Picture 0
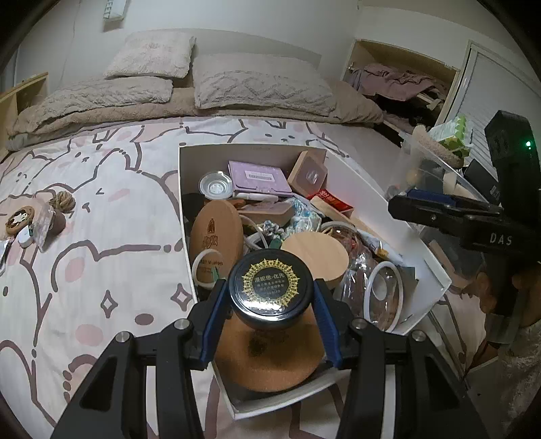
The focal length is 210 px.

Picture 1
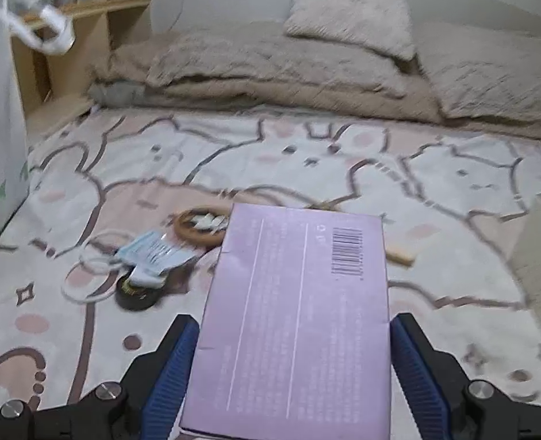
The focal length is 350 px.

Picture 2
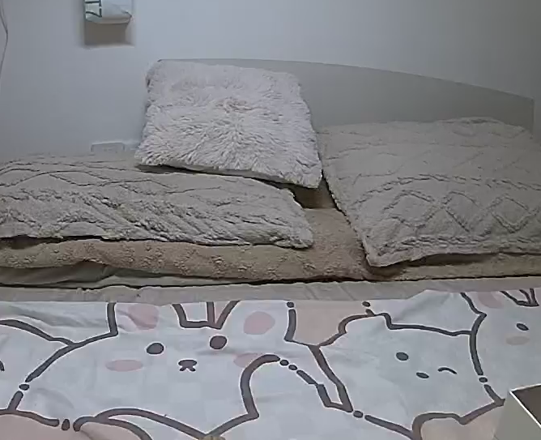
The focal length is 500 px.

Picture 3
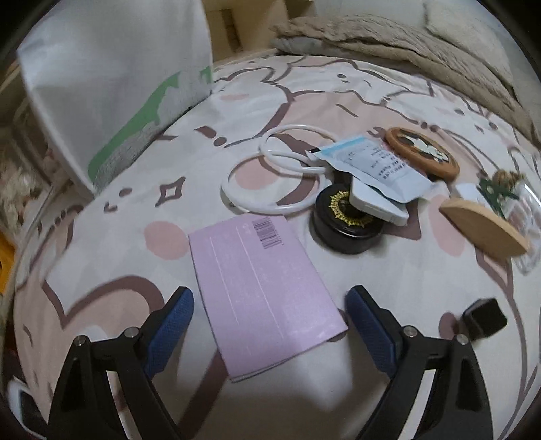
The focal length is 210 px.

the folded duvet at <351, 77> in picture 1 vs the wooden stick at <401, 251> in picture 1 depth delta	41.7 cm.
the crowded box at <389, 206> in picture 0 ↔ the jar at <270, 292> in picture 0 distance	11.1 cm.
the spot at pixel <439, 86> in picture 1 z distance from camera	84.9 cm.
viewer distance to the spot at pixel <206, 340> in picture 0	7.1 cm.
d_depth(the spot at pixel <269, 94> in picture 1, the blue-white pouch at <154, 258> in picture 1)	44.9 cm.
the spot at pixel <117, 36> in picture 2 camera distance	116.6 cm.
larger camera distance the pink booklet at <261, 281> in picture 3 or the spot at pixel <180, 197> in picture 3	The spot at pixel <180, 197> in picture 3.
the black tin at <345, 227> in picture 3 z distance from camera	11.6 cm.
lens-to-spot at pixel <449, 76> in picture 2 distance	136.8 cm.
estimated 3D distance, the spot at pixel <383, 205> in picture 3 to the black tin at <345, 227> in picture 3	2.7 cm.
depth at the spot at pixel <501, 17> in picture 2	135.4 cm.
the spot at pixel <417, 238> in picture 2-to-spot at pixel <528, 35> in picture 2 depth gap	42.6 cm.
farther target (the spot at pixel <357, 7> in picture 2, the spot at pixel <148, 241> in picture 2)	The spot at pixel <357, 7> in picture 2.
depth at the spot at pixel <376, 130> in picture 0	105.4 cm.
